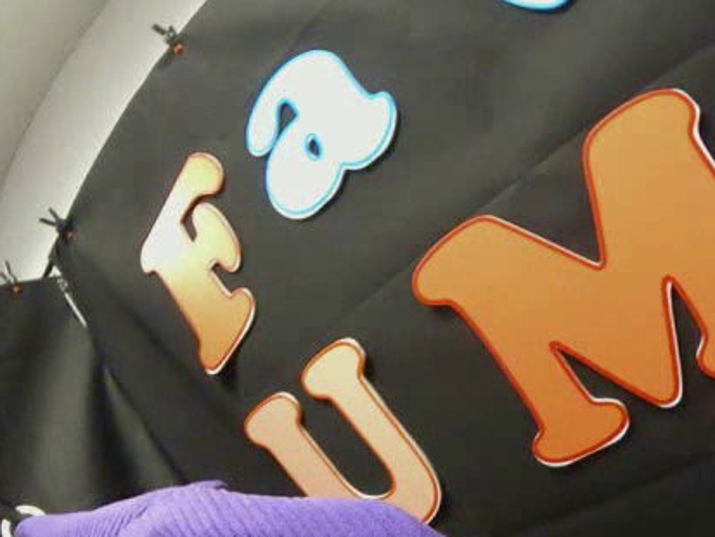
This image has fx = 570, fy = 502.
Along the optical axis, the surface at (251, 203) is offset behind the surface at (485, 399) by 24.2 centimetres.
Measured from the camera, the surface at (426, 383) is 63.8 centimetres away.
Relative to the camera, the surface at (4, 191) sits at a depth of 253.3 centimetres.
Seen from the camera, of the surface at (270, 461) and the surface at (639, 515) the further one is the surface at (270, 461).
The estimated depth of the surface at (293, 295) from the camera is 77.0 centimetres.
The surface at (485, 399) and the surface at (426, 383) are 7.8 centimetres apart.
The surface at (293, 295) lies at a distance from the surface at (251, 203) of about 18.4 centimetres.
